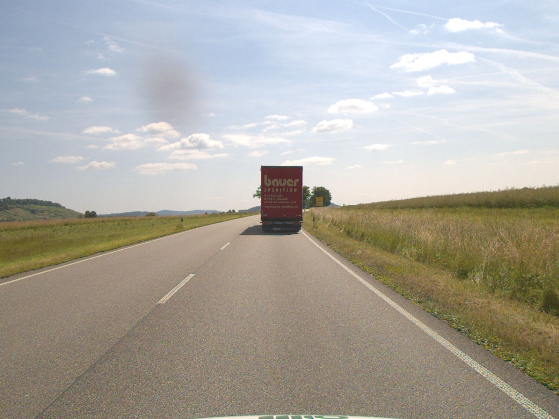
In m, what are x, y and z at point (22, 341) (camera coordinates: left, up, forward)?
(3.03, -1.48, 6.61)

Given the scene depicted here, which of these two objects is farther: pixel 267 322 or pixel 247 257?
pixel 247 257

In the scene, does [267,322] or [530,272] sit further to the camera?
[530,272]

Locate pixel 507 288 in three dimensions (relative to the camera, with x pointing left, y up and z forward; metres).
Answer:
(-4.23, -1.40, 10.53)

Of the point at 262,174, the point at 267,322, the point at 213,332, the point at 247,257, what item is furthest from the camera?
the point at 262,174

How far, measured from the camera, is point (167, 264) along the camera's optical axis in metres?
15.6

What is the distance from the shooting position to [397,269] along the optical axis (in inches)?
563

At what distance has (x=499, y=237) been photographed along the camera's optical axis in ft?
46.7

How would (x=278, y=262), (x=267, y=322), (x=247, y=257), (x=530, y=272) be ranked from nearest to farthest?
(x=267, y=322) < (x=530, y=272) < (x=278, y=262) < (x=247, y=257)

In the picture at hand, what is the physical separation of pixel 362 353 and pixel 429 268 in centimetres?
910

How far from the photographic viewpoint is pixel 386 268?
14648mm

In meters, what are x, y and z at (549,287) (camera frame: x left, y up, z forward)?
(-4.34, -1.20, 9.13)

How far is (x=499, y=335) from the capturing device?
22.7 ft

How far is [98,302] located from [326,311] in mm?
3820

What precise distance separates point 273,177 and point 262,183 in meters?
0.74

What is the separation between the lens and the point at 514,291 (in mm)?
10193

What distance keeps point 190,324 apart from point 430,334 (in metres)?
3.08

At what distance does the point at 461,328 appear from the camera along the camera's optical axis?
294 inches

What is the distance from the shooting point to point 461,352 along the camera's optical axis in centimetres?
613

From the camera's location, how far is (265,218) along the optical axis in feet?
110

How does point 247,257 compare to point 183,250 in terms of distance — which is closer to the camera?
point 247,257

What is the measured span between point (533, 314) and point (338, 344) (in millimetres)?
3247

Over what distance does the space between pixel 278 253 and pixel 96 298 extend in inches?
401
